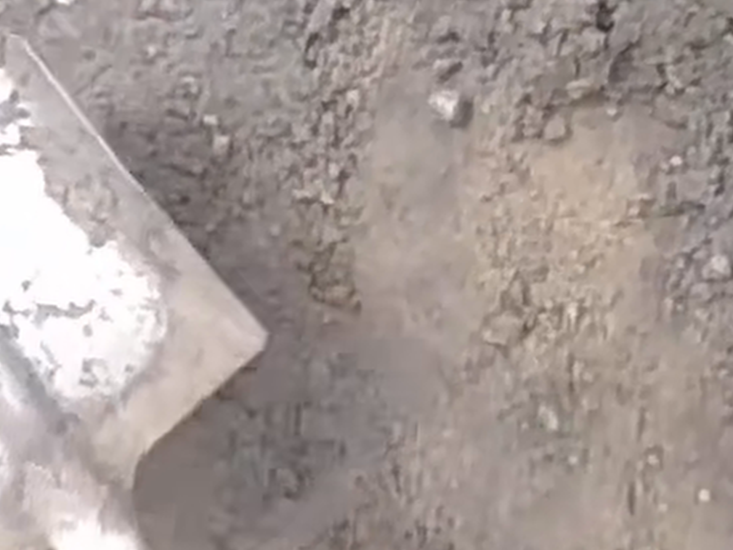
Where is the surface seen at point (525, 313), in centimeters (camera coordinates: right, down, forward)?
(10.3, 2.5, 80.4)

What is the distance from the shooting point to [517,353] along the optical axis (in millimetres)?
805

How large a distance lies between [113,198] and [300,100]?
17.1 centimetres

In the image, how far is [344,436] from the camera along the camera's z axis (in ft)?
2.589

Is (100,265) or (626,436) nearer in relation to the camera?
(100,265)

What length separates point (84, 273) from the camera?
26.55 inches

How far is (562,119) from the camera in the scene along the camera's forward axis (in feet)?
2.649

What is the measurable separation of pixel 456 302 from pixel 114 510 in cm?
29.1

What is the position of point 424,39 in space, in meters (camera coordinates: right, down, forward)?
(0.038, -0.154, 0.805)

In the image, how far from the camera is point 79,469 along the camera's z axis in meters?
0.613

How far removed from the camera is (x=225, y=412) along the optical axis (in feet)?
2.547

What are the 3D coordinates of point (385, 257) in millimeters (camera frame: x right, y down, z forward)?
(13, -12, 806)

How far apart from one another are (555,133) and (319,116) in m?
0.154

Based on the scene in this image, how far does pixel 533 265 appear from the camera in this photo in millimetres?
803

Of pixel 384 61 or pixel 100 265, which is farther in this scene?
pixel 384 61

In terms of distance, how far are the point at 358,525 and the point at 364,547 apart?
14mm

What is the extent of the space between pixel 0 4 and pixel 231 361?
0.959 feet

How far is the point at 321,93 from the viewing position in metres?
0.799

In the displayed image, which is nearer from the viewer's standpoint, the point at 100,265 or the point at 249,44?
the point at 100,265

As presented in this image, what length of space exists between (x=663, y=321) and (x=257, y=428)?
27.0 centimetres

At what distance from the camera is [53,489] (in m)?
0.602
